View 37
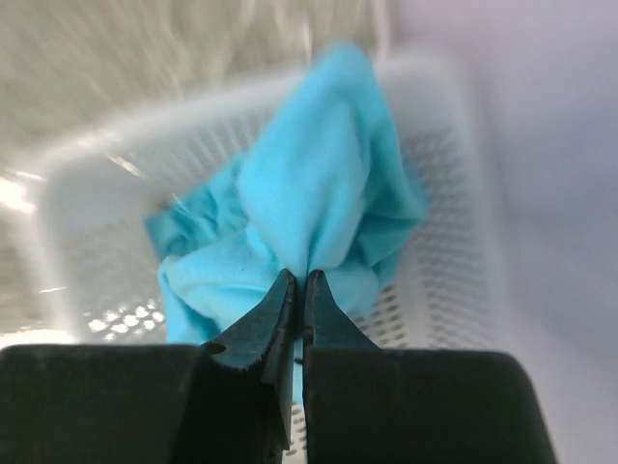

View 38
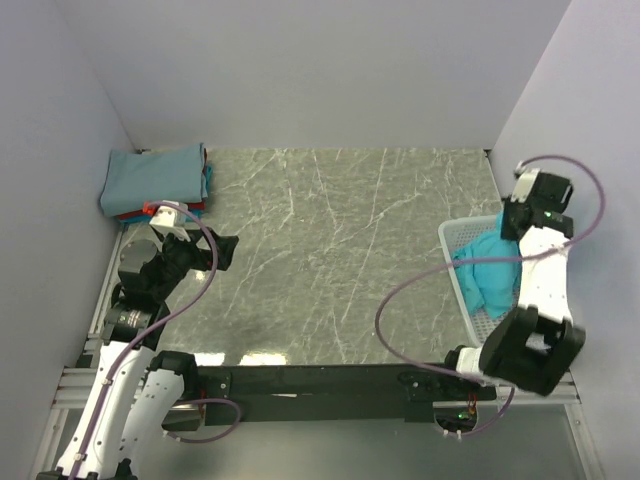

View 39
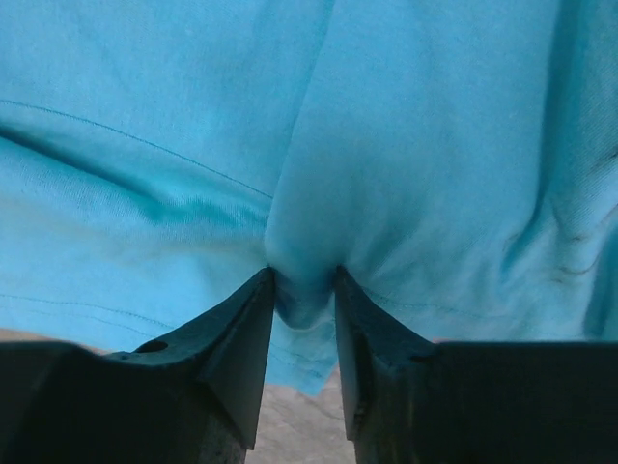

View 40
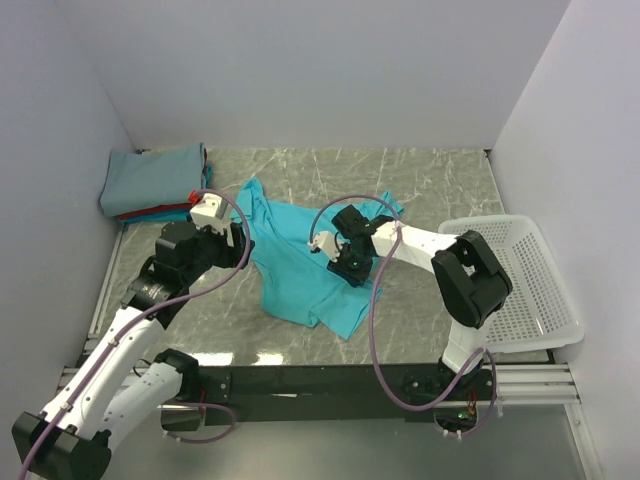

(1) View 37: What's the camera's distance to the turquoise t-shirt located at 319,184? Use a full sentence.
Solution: The turquoise t-shirt located at 319,184 is at a depth of 134 millimeters.
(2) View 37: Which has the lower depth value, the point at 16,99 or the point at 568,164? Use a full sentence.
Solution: The point at 16,99 and the point at 568,164 differ in depth, and the closer of them is the point at 568,164.
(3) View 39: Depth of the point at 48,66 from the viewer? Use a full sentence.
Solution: The distance between the lens and the point at 48,66 is 110 millimeters.
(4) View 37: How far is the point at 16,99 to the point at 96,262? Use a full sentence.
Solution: A straight line from the point at 16,99 to the point at 96,262 would be 163 millimeters long.
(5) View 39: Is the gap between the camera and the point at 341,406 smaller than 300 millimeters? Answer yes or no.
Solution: Yes
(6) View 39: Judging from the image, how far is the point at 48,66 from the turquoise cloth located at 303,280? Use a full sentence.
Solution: Taking depth into account, the point at 48,66 and the turquoise cloth located at 303,280 are 106 millimeters apart.
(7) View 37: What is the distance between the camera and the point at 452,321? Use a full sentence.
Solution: The point at 452,321 is at a depth of 309 millimeters.
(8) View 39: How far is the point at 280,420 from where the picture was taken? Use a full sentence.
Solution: The camera is separated from the point at 280,420 by 217 millimeters.
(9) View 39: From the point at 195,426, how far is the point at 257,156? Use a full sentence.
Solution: The 3D distance between the point at 195,426 and the point at 257,156 comes to 83 millimeters.
